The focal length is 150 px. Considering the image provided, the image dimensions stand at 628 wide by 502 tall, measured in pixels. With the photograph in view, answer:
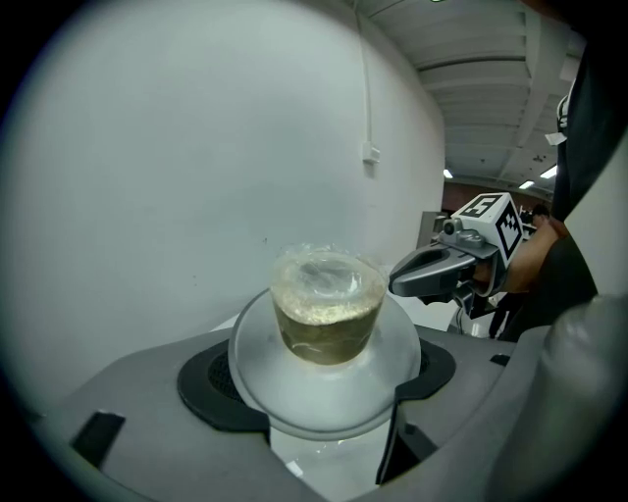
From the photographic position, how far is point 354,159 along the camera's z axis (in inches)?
23.92

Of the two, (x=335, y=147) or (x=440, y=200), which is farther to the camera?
(x=440, y=200)

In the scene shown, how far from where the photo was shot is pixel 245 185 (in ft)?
1.305

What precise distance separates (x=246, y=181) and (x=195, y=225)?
19.3 centimetres

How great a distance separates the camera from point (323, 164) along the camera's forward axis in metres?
0.526

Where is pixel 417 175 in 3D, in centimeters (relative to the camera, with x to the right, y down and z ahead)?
(87.5, -65.8, 105.0)

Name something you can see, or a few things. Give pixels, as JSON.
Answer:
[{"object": "small container", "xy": [325, 312]}]

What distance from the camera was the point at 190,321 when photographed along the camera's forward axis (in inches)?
15.25

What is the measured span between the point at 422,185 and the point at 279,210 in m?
1.417

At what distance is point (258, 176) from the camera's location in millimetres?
411

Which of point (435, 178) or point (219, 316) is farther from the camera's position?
point (435, 178)

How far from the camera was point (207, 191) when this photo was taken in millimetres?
340

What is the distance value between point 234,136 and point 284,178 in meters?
0.202

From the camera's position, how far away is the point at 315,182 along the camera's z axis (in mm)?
532

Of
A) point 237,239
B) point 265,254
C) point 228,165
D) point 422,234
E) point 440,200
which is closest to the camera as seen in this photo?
point 228,165

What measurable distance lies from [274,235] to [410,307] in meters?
0.553

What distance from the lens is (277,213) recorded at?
48.2 cm

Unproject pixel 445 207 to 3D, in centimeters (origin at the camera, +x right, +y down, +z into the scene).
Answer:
(530.1, -178.9, 477.9)
